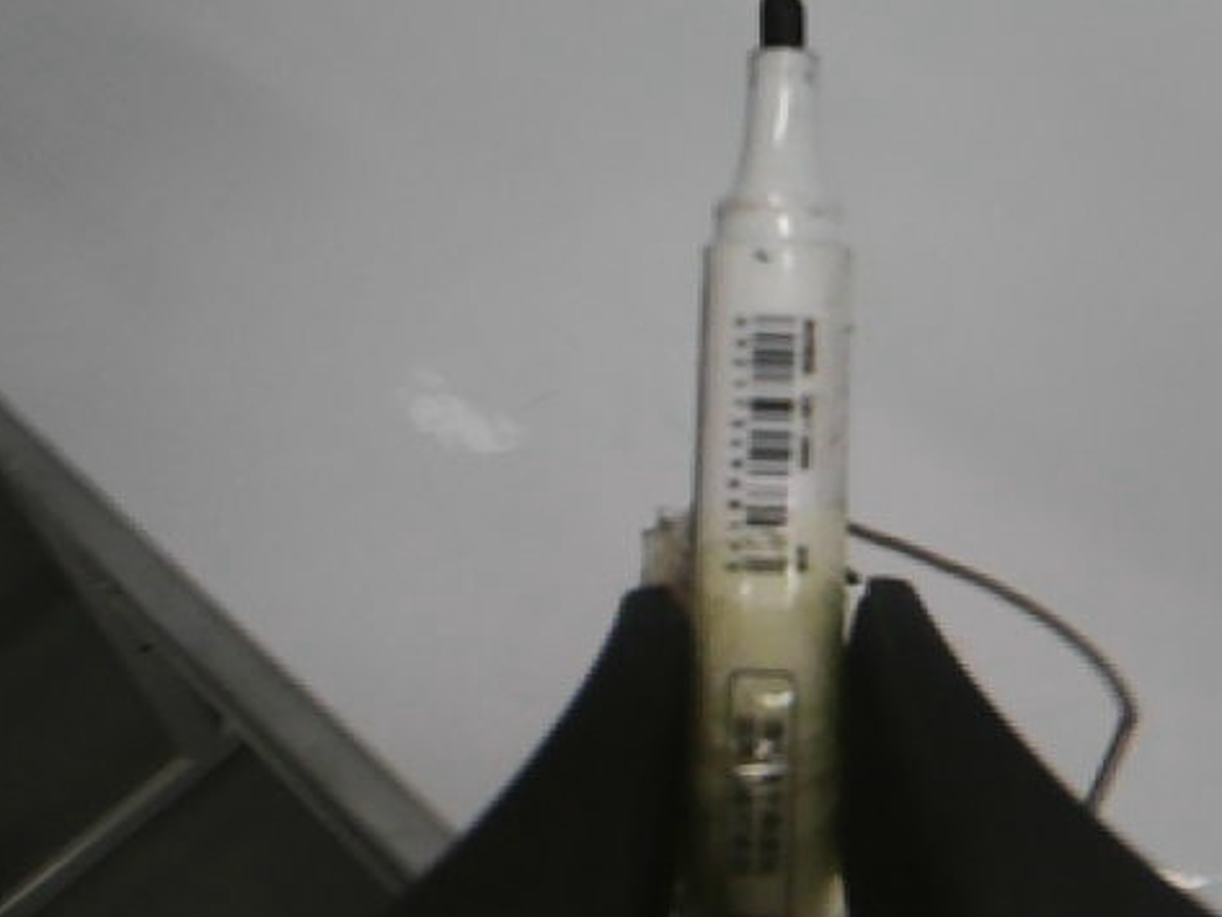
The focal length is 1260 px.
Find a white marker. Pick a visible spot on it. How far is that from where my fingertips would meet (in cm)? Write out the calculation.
Where the fingertips would meet: at (785, 683), depth ≈ 11.7 cm
White marker: at (771, 494), depth ≈ 10.4 cm
Ahead = object depth - fingertip depth = 10.4 - 11.7 = -1.3 cm
Right of the fingertips ≈ -0.1 cm
Down from the fingertips ≈ -1.9 cm
Distance = sqrt(ahead^2 + right^2 + down^2) = sqrt((-1.3)^2 + (-0.1)^2 + (-1.9)^2) = 2.3 cm
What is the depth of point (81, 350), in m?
0.480
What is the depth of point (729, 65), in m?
0.401
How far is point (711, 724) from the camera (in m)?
0.100
